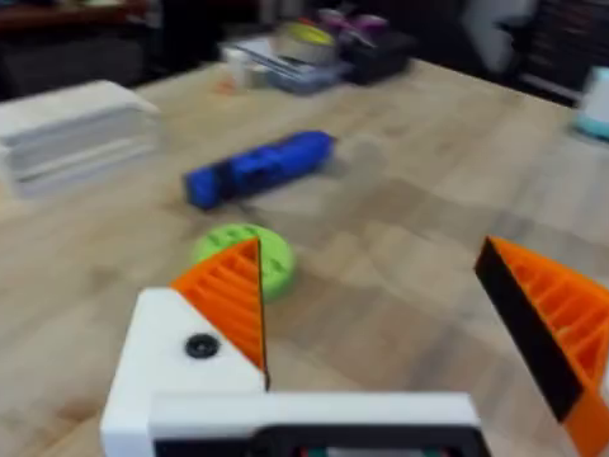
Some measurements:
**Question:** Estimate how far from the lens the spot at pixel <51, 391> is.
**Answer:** 30.6 cm

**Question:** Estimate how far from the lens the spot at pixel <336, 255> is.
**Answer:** 46.2 cm

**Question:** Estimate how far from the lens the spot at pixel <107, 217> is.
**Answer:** 45.5 cm

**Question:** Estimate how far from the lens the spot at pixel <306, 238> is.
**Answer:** 47.6 cm

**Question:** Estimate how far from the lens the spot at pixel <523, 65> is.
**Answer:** 160.4 cm

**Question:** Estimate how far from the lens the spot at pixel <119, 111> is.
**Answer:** 53.2 cm

